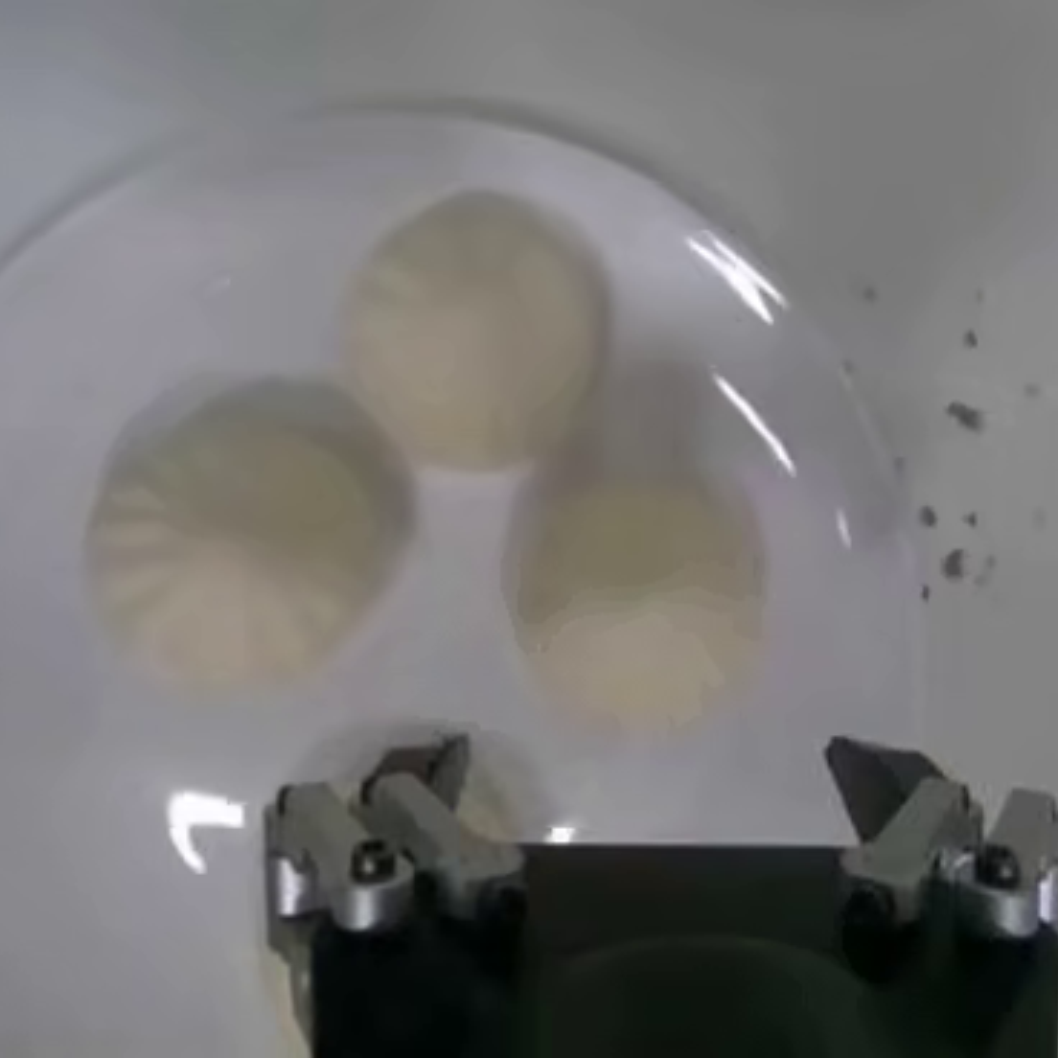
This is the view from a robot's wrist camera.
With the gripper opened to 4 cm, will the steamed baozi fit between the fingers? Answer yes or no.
No
